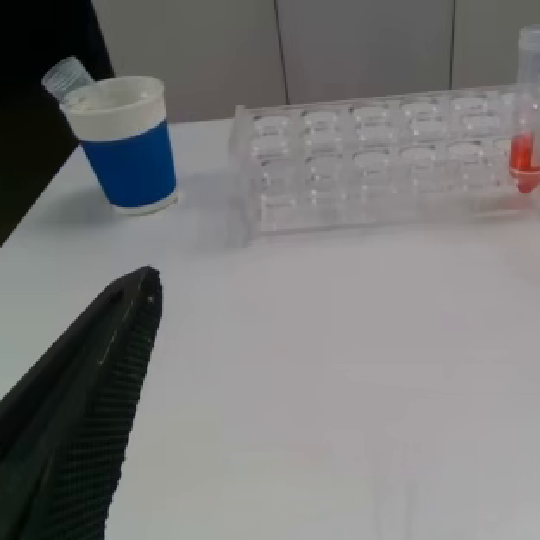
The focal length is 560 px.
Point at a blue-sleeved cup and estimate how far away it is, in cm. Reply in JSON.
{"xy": [114, 111], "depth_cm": 39.9}
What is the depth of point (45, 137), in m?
2.64
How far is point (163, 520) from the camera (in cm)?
25.3
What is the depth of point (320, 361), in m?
0.32
